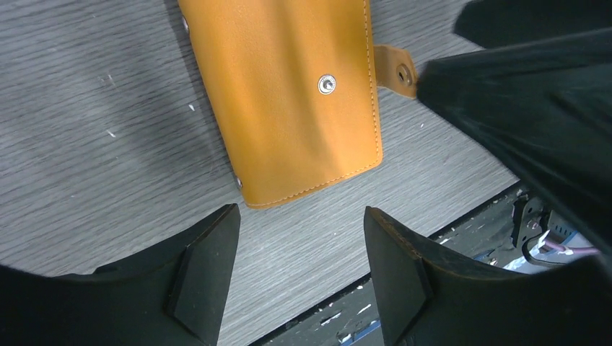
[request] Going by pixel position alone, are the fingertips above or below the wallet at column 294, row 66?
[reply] In the photo, the fingertips are below the wallet at column 294, row 66.
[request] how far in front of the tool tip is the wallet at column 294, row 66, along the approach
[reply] 1.4 inches along the approach axis.
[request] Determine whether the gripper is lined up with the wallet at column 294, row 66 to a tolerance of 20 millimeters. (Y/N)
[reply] N
